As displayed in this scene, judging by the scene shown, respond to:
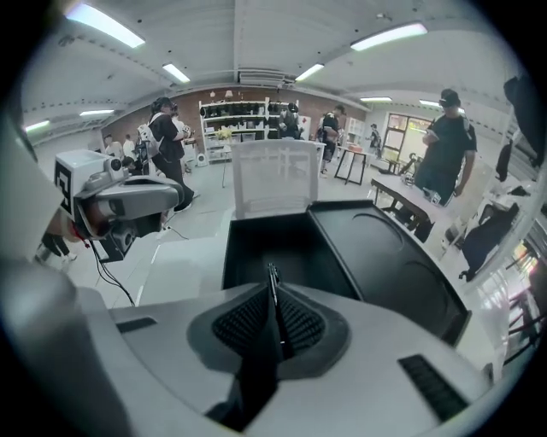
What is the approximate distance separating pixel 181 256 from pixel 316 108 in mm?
5330

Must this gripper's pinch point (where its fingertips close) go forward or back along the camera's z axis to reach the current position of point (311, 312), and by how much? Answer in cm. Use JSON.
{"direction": "back", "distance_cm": 3.9}

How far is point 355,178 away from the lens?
9.433 ft

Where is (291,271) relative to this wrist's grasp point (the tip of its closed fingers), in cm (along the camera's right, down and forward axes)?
(3.0, 2.9, 8.4)

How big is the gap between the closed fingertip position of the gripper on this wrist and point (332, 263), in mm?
77

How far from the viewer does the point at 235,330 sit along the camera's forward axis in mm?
70

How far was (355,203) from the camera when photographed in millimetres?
204

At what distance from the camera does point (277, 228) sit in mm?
208

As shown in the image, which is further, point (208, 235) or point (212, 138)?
point (212, 138)

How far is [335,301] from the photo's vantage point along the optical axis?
7.0 cm

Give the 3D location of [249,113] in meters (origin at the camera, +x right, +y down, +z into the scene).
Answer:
(-0.827, -3.251, 3.213)

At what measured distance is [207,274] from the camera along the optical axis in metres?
0.182

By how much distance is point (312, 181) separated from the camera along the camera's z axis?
68.6 cm

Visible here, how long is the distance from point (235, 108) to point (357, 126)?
4.701 m

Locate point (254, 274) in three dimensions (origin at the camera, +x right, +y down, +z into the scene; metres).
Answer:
(-0.034, 0.085, 0.188)

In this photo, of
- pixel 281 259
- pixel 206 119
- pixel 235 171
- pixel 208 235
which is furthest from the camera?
pixel 206 119

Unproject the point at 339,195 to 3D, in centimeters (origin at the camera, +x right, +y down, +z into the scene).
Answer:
(115.0, -42.8, 217.0)

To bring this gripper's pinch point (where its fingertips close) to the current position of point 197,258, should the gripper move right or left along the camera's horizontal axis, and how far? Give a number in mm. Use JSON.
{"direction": "left", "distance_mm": 134}

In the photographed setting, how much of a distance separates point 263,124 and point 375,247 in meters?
4.594

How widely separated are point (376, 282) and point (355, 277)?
0.080ft

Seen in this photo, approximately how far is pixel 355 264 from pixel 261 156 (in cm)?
64.6

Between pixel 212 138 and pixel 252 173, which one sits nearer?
pixel 252 173

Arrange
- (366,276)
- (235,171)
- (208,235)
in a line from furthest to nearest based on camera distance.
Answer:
1. (208,235)
2. (235,171)
3. (366,276)

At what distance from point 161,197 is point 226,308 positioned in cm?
13.6

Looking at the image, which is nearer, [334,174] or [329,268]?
[329,268]

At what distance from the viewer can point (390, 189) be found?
84.9 centimetres

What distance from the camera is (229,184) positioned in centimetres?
238.5
